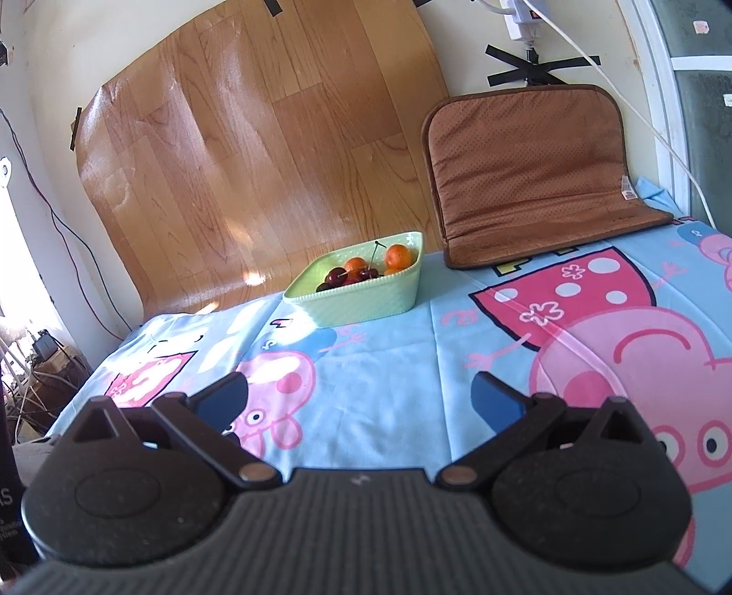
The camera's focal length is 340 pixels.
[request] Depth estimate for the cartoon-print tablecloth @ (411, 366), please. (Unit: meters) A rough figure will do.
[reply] 0.30
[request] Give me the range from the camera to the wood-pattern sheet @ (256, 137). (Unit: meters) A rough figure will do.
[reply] 0.51
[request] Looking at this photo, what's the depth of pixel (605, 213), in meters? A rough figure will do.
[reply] 0.43
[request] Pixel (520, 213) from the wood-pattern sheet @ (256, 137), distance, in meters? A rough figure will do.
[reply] 0.46
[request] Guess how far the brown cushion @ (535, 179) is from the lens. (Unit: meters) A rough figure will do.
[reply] 0.49
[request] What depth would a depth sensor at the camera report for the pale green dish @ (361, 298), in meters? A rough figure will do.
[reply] 0.38
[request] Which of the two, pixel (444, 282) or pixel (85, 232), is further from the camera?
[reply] pixel (85, 232)
